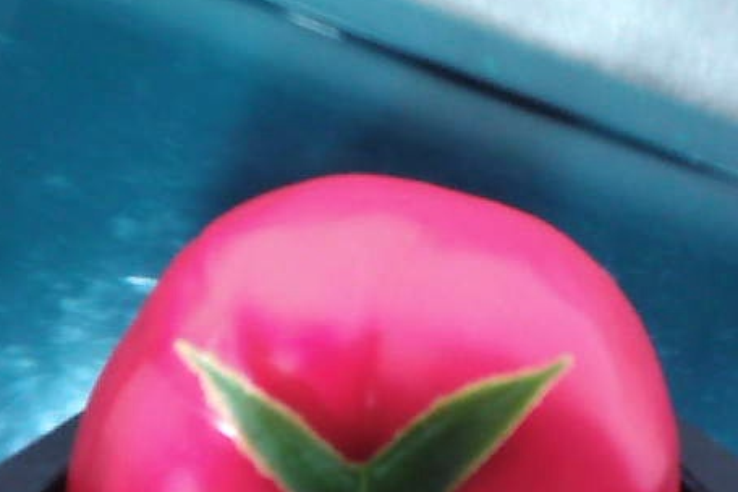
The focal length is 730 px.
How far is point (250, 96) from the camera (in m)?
0.140
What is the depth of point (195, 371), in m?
0.075
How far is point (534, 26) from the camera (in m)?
0.141
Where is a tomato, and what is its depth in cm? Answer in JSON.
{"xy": [345, 303], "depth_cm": 7.5}
